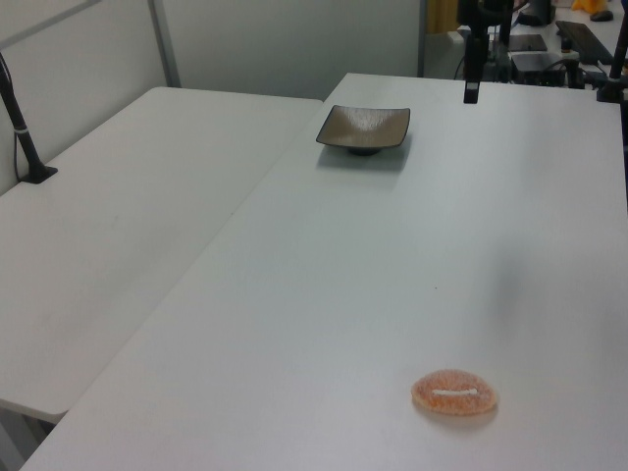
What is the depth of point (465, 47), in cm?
94.1
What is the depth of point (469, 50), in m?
0.901
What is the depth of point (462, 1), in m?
0.910
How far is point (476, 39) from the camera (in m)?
0.897
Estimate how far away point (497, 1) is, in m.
0.893
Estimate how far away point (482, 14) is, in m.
0.900
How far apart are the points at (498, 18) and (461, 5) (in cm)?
5.9
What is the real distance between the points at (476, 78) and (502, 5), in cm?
11.2
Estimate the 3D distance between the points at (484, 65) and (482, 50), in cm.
4.3
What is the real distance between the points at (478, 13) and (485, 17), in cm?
1.2
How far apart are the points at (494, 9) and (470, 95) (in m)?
0.130
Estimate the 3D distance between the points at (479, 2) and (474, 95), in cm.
13.7
